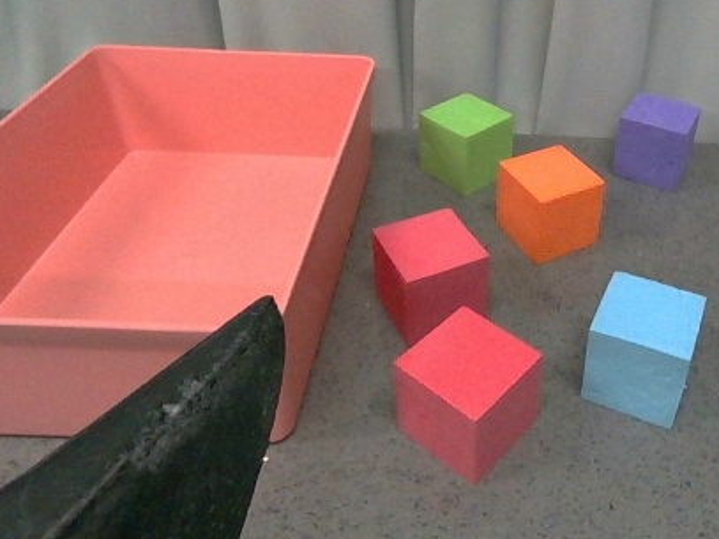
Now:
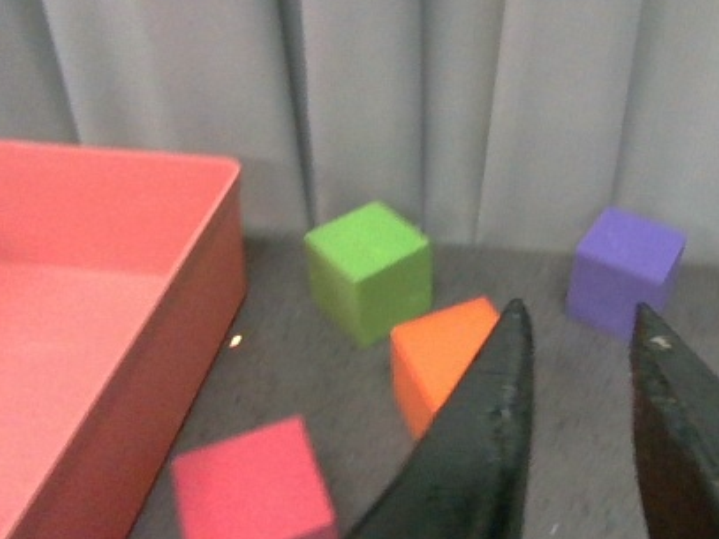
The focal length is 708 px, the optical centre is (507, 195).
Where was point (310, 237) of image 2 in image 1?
[423, 116]
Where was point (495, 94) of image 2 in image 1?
[554, 6]
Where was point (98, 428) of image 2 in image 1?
[329, 203]
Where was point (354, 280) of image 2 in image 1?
[464, 137]
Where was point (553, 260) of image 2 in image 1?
[597, 140]
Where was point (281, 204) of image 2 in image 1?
[385, 105]
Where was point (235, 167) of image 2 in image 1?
[371, 61]
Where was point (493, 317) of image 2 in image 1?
[570, 154]
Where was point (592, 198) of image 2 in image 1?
[626, 89]
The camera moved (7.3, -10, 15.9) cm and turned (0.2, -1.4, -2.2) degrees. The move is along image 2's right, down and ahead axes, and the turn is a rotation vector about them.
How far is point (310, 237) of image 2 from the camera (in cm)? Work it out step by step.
Same point in image 1: (423, 116)
Lens distortion: small
Corrected for the turn = (423, 116) rotated by (-0.2, 1.4, 2.2) degrees = (444, 116)
Parallax in x = 444 − 310 = 134 px
Pixels from centre = 444 − 507 = -63 px
Depth = (focal length × move right − pixels from centre × move ahead) / parallax = (708 × 7.3 − (-63) × 15.9) / 134 = (5168.4 − (-1001.7)) / 134 = 6170.1 / 134 = 46.0 cm
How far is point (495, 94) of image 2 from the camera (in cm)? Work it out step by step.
Same point in image 1: (554, 6)
Lens distortion: small
Corrected for the turn = (554, 6) rotated by (-0.2, 1.4, 2.2) degrees = (579, 11)
Parallax in x = 579 − 495 = 84 px
Pixels from centre = 579 − 507 = 72 px
Depth = (focal length × move right − pixels from centre × move ahead) / parallax = (708 × 7.3 − 72 × 15.9) / 84 = (5168.4 − 1144.8) / 84 = 4023.6 / 84 = 47.9 cm
